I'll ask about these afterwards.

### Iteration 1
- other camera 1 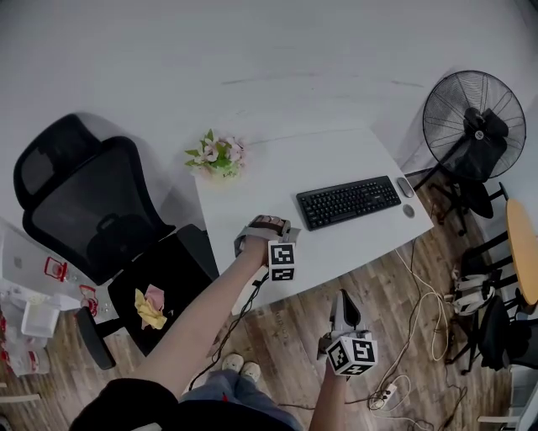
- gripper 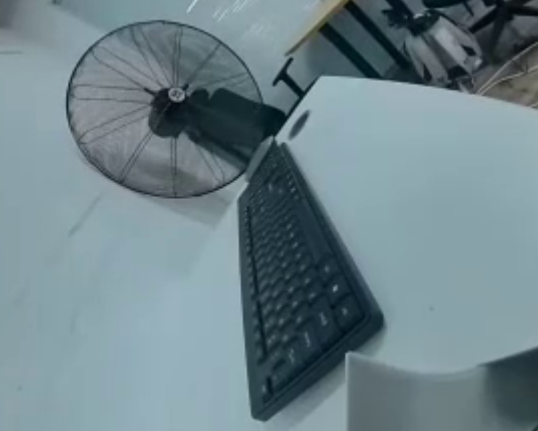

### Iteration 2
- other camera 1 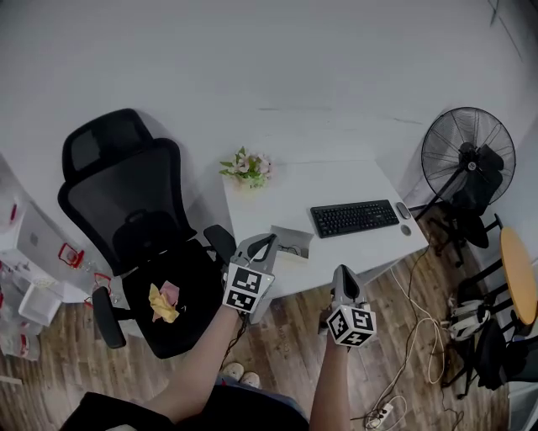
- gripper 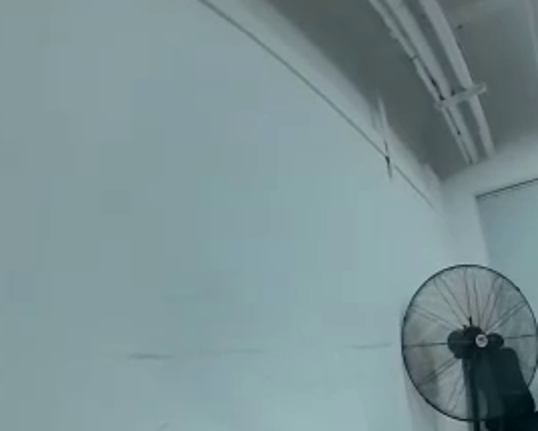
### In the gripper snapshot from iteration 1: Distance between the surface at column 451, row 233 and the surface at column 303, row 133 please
About 15 inches.

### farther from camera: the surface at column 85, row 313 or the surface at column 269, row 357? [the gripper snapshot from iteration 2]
The surface at column 269, row 357.

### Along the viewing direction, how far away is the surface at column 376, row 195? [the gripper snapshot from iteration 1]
About 10 inches.

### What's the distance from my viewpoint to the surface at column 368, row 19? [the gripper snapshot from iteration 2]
About 85 inches.

